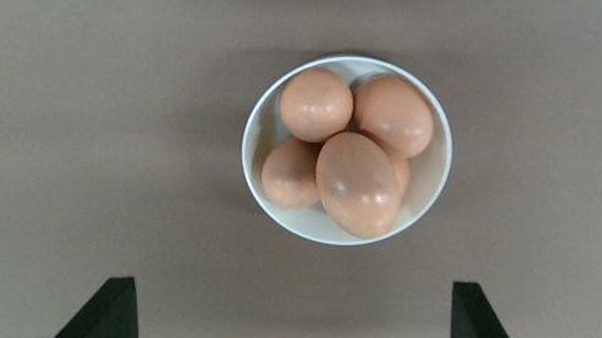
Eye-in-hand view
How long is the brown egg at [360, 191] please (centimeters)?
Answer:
5.8 cm
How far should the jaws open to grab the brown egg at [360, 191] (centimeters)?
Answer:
4.2 cm
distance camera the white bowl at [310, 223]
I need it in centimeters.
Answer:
32.8 cm
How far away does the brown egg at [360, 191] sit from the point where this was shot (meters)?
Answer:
0.284 m
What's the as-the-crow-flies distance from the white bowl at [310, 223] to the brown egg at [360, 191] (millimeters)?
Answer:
59 mm
